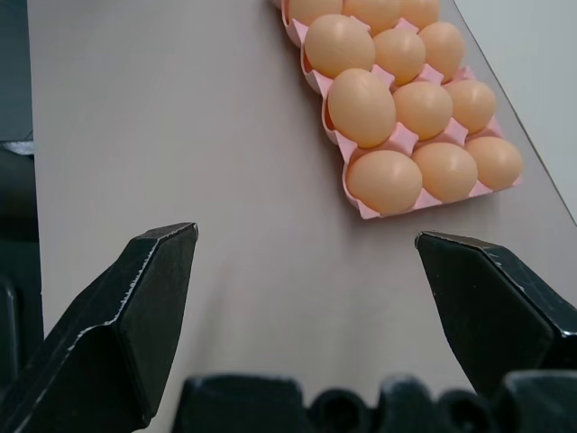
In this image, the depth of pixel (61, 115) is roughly 21.2cm.
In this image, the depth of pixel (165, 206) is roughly 20.4cm.
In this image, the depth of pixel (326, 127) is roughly 22.9cm.
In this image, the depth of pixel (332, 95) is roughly 22.0cm.
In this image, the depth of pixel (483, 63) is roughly 33.3cm.
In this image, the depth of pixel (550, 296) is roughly 6.3cm.
